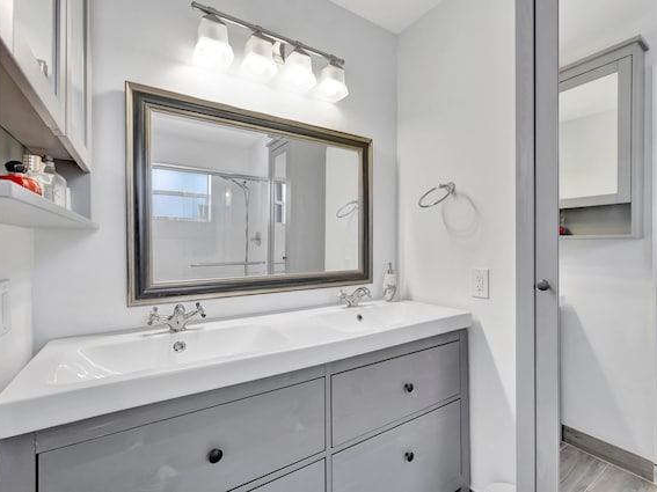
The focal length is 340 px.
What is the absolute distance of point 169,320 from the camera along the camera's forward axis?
1268 millimetres

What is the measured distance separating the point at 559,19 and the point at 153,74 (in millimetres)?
1439

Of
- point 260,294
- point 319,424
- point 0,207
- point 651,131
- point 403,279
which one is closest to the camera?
point 0,207

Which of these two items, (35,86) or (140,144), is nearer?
(35,86)

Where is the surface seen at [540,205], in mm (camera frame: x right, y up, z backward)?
(723, 137, -1134)

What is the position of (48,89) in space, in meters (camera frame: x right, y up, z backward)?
(-0.52, 0.29, -0.67)

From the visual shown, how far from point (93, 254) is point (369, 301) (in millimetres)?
1248

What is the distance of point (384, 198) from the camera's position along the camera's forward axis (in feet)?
6.44

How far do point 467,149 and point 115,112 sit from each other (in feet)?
4.79

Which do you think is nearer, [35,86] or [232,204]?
[35,86]

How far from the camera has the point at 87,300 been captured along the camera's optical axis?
4.05ft

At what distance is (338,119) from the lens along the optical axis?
1809mm

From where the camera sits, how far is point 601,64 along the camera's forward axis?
3.18 feet

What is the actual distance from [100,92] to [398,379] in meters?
1.50

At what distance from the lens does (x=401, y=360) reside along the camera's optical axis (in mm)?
1322

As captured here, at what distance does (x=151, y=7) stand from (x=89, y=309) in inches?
45.1

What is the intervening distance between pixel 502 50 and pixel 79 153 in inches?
63.9

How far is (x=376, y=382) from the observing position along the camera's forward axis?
1248 mm

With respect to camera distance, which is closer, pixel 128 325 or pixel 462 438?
pixel 128 325

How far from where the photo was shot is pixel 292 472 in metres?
1.06

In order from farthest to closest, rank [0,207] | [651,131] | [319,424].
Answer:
[319,424], [651,131], [0,207]

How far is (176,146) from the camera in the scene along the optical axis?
140cm

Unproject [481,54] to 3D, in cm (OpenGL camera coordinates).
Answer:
(70, 87, -154)
